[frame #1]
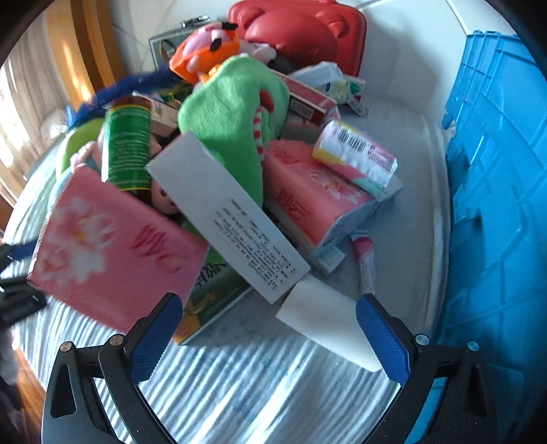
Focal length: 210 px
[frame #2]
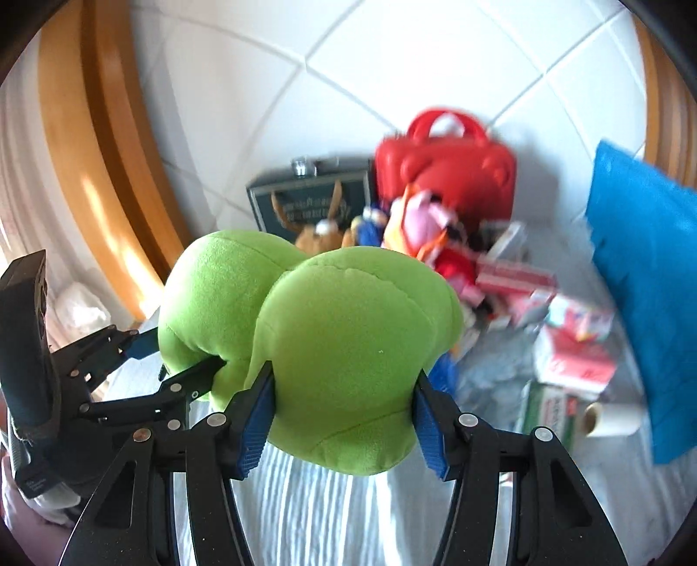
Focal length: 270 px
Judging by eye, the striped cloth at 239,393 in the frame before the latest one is 141 mm from the camera.
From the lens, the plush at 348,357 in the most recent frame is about 96 mm away.
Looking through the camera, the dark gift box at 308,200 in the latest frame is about 555 mm away.
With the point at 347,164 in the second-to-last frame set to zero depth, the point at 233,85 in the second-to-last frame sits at -29 mm.
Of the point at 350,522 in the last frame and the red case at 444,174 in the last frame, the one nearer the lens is the point at 350,522 in the last frame.
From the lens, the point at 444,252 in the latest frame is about 360 mm away.
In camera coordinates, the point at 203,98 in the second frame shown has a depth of 488 mm.
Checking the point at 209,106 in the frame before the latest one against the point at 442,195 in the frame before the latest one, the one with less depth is the point at 209,106 in the frame before the latest one.
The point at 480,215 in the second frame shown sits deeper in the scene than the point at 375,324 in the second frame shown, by 404 mm.
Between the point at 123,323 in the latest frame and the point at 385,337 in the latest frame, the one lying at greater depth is the point at 123,323 in the latest frame.
